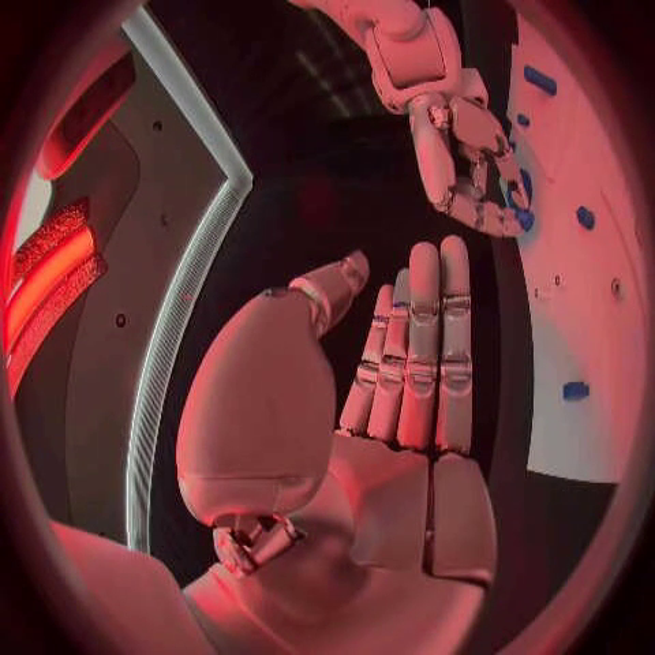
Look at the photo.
Query: Quick check: how far is the surface at <209, 157> from the surface at <193, 284>, in metres? Leave out the unit.
Result: 0.96
Query: depth of the surface at <193, 284>
I need it in metres. Leave out the unit.
Result: 1.29
Query: What's the range from the camera to the surface at <209, 157>, in metres? Leave out the unit.
Result: 1.21
